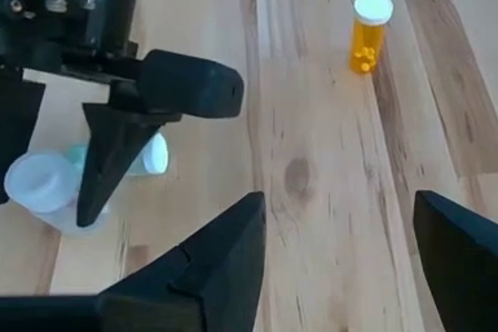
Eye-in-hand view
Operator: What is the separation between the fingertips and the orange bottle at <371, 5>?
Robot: The orange bottle at <371, 5> is 20.7 centimetres away.
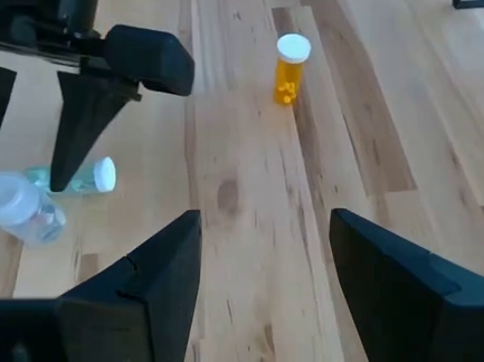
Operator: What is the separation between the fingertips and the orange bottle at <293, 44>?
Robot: The orange bottle at <293, 44> is 20.9 centimetres away.
